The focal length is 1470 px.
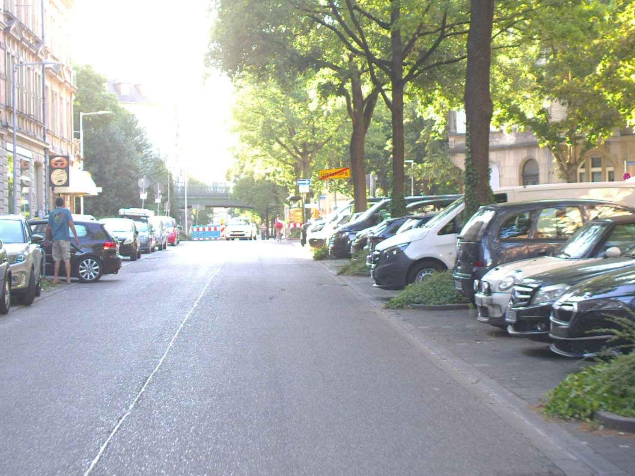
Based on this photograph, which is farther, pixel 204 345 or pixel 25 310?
pixel 25 310

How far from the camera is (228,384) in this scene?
43.1 ft

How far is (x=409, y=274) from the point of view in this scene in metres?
24.8

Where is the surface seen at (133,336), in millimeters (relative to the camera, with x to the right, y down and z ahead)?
(-2276, 1218, 18142)

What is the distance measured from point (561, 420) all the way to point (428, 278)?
13.7 meters

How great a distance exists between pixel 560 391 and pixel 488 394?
0.59m

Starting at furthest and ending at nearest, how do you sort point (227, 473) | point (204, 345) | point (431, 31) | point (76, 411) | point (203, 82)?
point (203, 82), point (431, 31), point (204, 345), point (76, 411), point (227, 473)

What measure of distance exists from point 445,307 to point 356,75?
74.6 feet

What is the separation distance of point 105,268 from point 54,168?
32.2 metres

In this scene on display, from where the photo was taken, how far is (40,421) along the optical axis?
10.9 m

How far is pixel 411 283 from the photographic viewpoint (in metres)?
24.9

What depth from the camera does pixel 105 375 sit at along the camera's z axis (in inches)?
548

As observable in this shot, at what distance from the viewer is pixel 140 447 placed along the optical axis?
9.59m

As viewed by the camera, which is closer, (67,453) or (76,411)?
(67,453)

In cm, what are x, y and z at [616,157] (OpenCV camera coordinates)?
(1354, -362, 6678)

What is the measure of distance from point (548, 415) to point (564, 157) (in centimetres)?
5938

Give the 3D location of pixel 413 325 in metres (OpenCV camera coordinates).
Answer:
(1.32, 1.19, 20.11)

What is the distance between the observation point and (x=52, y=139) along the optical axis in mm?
62921

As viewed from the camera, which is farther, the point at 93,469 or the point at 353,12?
the point at 353,12

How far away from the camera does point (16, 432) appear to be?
10365mm

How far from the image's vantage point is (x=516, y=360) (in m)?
14.9

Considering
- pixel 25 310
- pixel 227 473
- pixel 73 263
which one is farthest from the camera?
pixel 73 263

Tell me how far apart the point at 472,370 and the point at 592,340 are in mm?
2026
